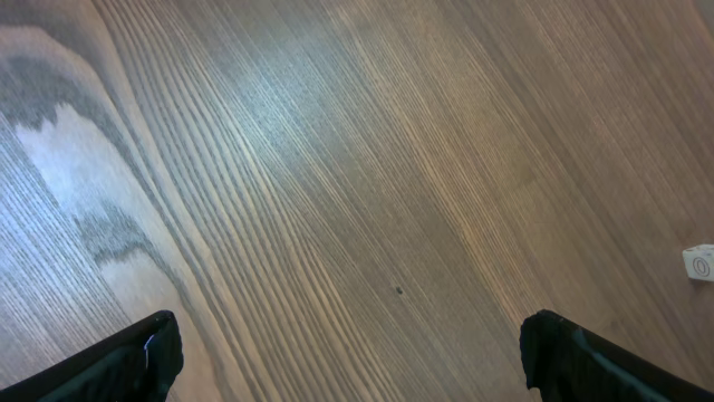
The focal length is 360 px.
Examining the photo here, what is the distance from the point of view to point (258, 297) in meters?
0.30

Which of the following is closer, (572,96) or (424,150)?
(424,150)

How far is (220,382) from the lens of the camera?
11.56 inches

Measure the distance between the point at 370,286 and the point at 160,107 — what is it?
0.23 metres

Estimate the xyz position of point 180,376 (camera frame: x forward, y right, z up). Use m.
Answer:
(0.289, -0.143, -0.141)

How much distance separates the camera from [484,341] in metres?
0.33

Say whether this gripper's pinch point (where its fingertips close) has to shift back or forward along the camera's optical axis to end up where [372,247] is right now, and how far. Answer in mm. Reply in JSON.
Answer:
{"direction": "forward", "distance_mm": 226}

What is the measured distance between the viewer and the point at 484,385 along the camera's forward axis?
328 millimetres

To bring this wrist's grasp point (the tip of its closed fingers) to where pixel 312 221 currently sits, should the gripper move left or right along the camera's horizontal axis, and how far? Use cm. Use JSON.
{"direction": "left", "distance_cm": 3.8}

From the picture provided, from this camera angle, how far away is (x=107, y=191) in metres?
0.29

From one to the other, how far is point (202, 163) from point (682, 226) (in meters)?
0.48

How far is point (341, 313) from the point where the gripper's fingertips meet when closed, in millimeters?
227

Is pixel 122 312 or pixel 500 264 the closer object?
pixel 122 312

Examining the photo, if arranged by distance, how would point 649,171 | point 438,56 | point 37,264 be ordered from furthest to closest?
1. point 649,171
2. point 438,56
3. point 37,264

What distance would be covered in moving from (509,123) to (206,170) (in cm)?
28.5

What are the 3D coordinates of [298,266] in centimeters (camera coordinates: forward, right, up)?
(31.0, -5.0, -5.5)

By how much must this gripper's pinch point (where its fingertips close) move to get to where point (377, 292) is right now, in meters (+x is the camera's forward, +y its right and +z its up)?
(0.224, 0.019, -0.046)

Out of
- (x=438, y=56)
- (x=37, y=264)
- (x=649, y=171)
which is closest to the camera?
(x=37, y=264)

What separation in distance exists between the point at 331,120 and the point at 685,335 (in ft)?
1.38

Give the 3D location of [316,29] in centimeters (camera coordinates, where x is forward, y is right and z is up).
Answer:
(33.0, -3.8, 15.7)

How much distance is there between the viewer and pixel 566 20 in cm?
37.5

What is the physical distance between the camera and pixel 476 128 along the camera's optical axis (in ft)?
1.14

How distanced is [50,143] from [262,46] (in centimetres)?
18.9

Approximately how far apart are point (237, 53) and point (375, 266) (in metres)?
0.22

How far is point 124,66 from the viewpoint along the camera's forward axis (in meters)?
0.30

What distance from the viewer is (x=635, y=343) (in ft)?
1.17

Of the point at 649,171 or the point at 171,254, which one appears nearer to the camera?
the point at 171,254
